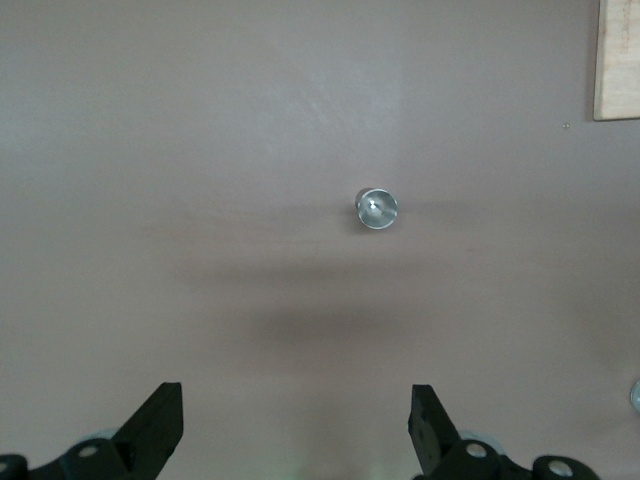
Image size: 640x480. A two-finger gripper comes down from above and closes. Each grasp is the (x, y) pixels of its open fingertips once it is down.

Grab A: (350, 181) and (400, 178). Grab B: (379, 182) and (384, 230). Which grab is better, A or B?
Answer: B

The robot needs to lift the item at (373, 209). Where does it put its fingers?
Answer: [[359, 229], [390, 184]]

